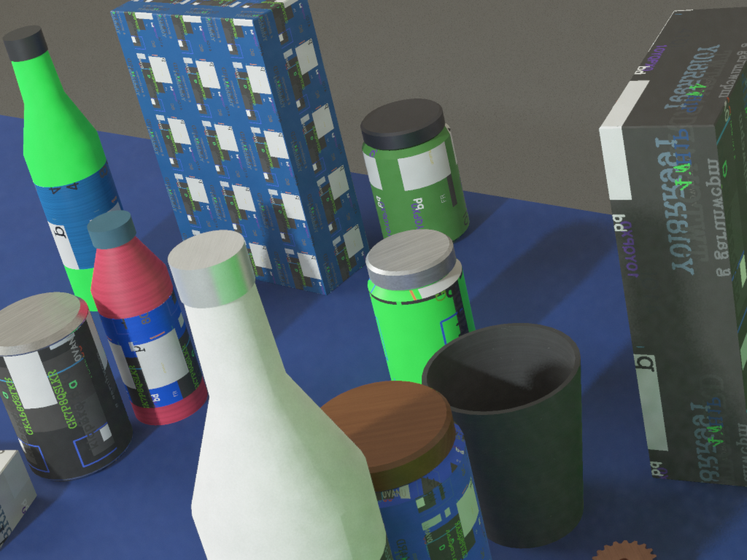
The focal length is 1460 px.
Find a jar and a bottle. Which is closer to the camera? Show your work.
Jar: pixel (415, 469), depth ≈ 66.9 cm
Bottle: pixel (144, 324), depth ≈ 97.9 cm
Depths: 66.9 < 97.9
Closer to the camera: jar
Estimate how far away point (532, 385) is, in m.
0.846
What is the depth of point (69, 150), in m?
1.121
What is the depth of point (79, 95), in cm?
405.6
